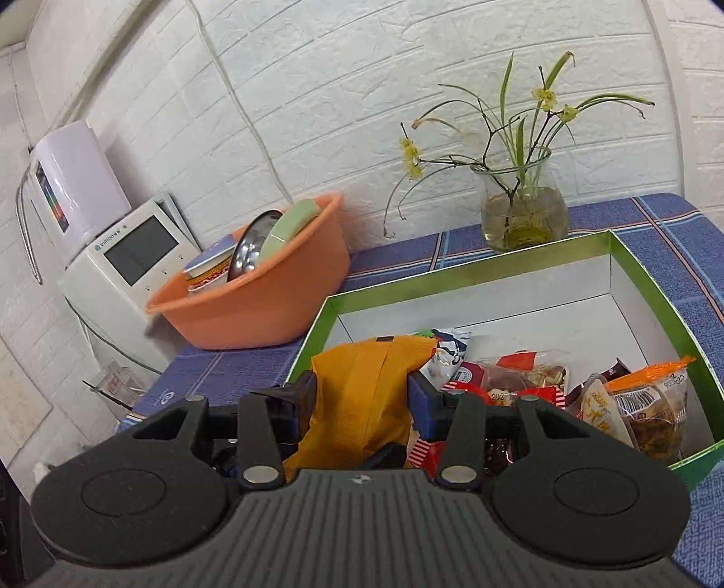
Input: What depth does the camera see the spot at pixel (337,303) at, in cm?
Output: The camera is 33.1 centimeters from the spot at pixel (337,303).
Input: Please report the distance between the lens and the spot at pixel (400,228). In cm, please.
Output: 54.5 centimeters from the camera.
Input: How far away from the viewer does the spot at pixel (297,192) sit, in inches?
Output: 22.2 inches from the camera.
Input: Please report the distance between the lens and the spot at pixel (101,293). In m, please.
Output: It's about 0.566 meters away.
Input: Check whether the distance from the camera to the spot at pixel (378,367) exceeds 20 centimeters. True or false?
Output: False.
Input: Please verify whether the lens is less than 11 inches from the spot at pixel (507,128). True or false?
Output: False.
